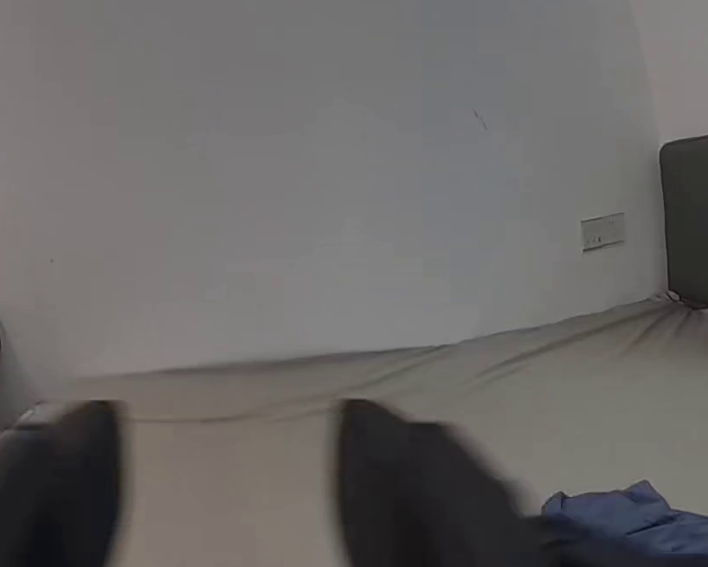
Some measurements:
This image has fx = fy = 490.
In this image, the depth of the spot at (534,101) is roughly 141.7 centimetres.
